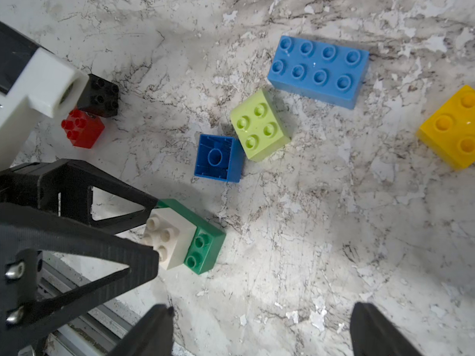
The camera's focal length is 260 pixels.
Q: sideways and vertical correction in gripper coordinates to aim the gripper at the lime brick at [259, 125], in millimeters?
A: 2 millimeters right and 31 millimeters up
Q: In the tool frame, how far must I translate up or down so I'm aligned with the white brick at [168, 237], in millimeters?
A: 39 millimeters down
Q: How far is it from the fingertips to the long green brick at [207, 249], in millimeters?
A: 113 millimeters
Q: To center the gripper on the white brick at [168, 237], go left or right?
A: Left
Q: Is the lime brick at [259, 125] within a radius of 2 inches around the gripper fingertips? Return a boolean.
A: False
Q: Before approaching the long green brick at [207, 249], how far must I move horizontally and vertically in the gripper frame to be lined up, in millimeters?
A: 38 millimeters left and 51 millimeters down
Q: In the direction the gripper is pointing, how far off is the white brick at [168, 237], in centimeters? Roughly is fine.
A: 9 centimeters
